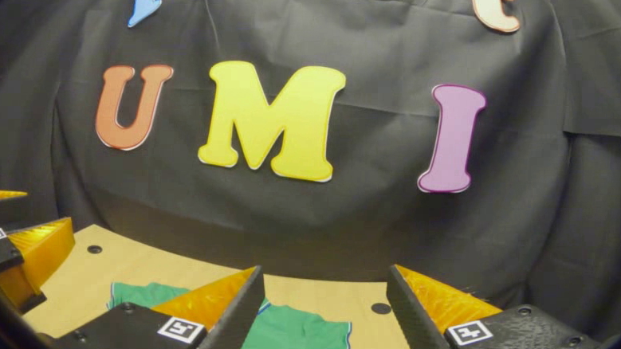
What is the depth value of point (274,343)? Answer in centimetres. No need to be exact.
43
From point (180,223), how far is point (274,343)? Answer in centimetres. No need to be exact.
45
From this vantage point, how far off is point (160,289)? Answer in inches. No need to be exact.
20
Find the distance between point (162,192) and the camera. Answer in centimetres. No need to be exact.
64
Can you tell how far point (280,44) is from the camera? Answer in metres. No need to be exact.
0.58
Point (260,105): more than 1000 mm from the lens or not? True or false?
false
